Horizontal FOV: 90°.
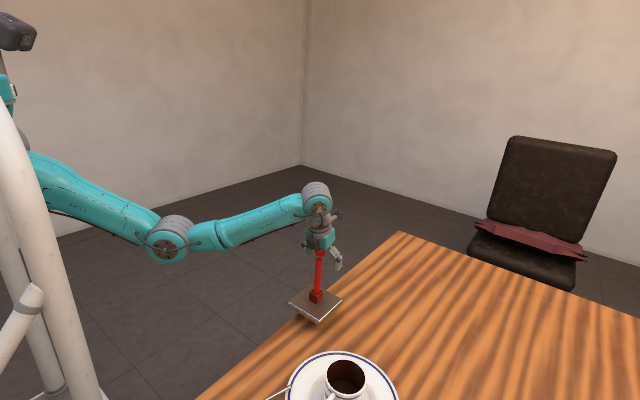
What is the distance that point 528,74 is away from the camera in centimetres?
297.5

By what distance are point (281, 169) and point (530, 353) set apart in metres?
4.033

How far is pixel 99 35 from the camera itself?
2.503m

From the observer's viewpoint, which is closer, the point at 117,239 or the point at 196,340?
the point at 196,340

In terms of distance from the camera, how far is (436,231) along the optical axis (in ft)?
10.624

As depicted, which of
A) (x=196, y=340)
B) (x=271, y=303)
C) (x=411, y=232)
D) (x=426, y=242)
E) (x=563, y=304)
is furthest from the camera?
(x=411, y=232)

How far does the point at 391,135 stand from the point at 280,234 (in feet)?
6.381

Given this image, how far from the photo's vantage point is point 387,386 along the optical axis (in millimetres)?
789

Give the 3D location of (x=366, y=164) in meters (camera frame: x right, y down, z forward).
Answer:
(0.622, -0.475, 4.286)

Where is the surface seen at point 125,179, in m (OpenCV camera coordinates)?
(-1.804, -0.190, 2.974)

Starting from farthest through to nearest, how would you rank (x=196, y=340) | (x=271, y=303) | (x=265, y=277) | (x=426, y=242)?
(x=265, y=277) > (x=271, y=303) > (x=196, y=340) > (x=426, y=242)

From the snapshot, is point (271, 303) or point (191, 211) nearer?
point (271, 303)

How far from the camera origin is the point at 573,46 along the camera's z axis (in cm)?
273.7

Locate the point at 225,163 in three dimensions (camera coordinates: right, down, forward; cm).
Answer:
(-113.3, -43.7, 384.3)

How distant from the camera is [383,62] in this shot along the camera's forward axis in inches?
148.19

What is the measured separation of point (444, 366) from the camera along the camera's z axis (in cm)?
87.6

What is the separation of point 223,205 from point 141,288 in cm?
140.1

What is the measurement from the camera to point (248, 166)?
13.627ft

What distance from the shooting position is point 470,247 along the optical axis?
75.88 inches

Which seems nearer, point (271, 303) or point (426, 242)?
point (426, 242)

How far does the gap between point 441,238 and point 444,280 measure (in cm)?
200.1

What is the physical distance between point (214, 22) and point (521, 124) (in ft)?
10.488

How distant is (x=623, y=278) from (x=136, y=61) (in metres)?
4.522
